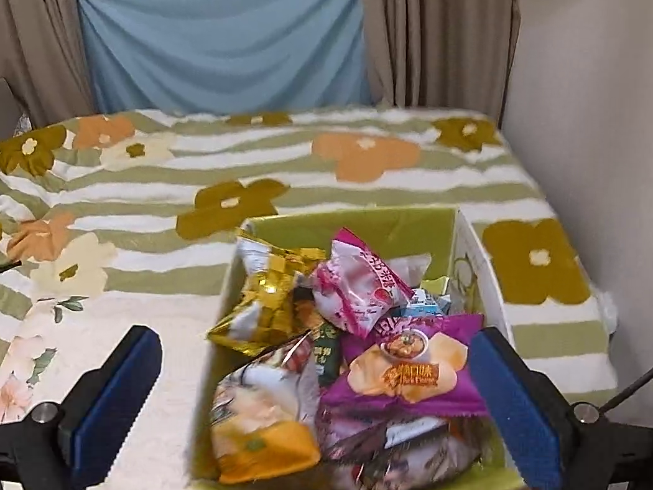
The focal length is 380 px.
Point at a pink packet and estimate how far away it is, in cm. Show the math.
Location: (361, 291)
Endpoints: (325, 318), (381, 259)
Size in the image = √((381 - 325)² + (318 - 259)²) = 81 px
Actual size ≈ 7.6 cm
Depth = focal length · actual size / size in the image = 380 · 7.6 / 81 = 35.7 cm
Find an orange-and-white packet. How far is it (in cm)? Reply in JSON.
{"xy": [261, 429], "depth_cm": 22.2}
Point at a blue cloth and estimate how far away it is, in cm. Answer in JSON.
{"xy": [222, 43], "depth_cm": 142.5}
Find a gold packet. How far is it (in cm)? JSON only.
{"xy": [263, 304], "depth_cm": 30.5}
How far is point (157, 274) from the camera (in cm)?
79.9
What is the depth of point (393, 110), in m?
1.315
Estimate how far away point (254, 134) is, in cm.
117.6
